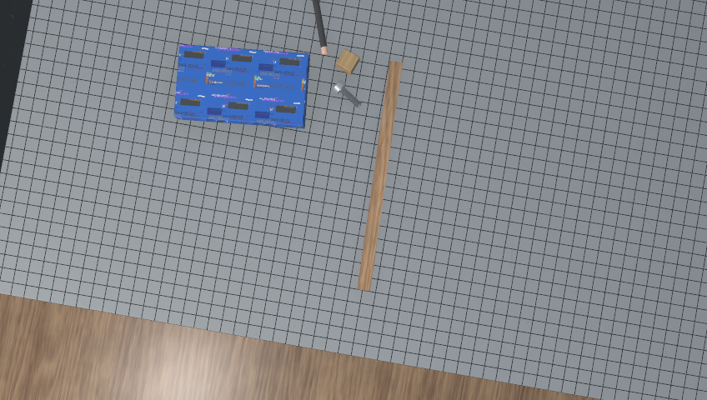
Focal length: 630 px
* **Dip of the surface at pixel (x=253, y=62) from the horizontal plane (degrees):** 0
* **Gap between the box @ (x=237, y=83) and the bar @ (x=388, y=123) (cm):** 9
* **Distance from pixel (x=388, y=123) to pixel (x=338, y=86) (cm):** 7
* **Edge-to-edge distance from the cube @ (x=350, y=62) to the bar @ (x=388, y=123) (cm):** 4
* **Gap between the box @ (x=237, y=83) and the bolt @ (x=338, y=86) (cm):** 3
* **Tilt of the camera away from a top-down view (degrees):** 1
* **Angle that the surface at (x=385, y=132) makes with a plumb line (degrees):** 90
